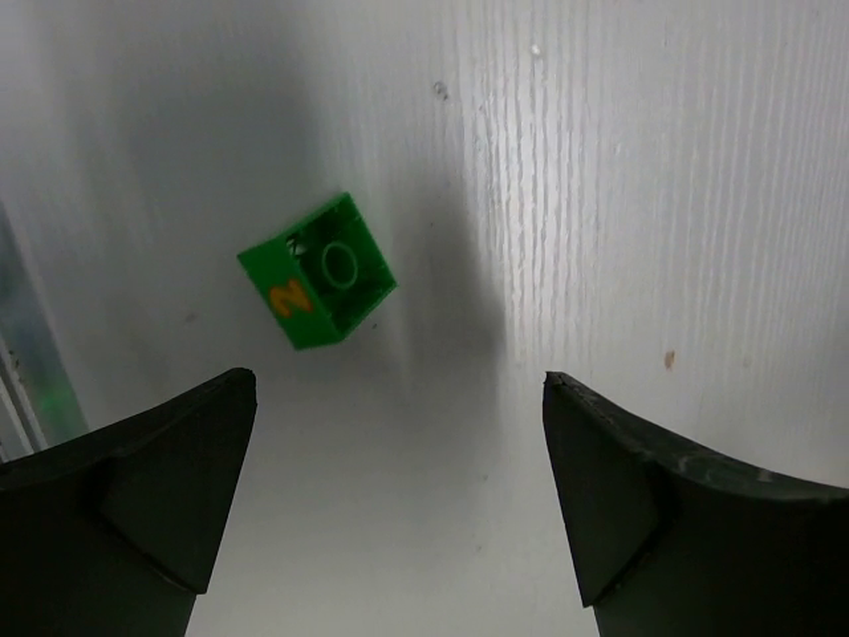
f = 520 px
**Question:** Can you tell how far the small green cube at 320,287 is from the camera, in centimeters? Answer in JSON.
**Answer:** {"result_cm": 14.0}

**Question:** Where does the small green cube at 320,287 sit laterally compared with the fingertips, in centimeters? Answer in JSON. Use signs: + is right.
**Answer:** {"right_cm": -2.0}

